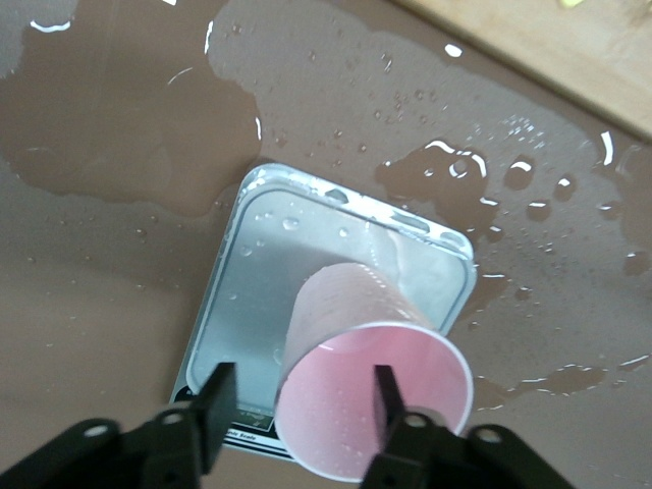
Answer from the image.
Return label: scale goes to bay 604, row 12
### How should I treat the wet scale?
Wipe it dry and keep it level.

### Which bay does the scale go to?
Bay 604

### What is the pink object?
It is a cup.

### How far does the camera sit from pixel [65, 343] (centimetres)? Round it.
27 centimeters

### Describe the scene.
A pink cup rests on a flat grey scale, with two black gripper fingers close by. The brownish surface around them is wet, with puddles and droplets. Part of a light wooden board shows in the top right corner.

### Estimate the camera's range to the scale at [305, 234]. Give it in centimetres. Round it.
21 centimeters

